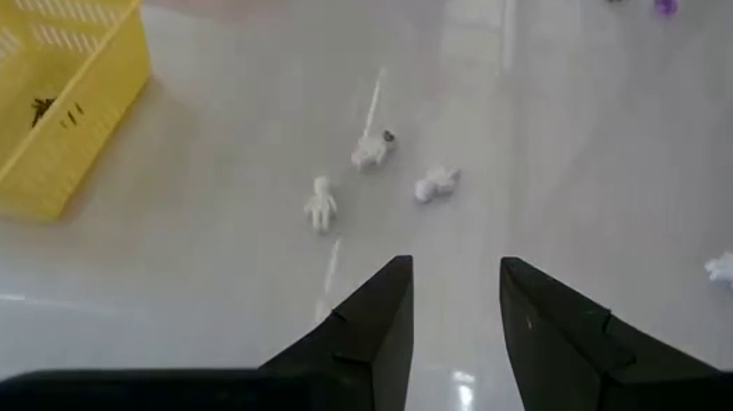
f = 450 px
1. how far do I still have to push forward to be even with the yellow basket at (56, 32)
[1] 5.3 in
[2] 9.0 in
[2]
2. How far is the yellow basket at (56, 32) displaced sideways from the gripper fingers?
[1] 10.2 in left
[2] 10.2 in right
[1]
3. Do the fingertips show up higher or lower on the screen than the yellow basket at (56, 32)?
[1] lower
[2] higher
[1]
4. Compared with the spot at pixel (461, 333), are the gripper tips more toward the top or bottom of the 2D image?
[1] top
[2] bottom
[1]
